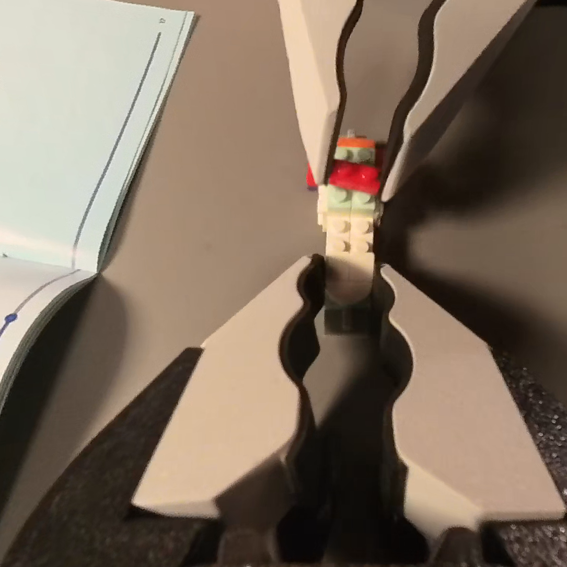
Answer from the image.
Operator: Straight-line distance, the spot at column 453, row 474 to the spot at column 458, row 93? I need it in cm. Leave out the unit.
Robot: 10
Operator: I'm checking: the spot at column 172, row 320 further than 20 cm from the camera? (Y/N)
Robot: N
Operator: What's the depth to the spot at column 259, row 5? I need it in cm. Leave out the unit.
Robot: 20
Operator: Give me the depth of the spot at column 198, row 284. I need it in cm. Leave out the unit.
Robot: 16
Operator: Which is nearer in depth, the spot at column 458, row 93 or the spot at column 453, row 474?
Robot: spot at column 453, row 474
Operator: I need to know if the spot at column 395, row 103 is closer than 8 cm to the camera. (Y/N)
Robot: N
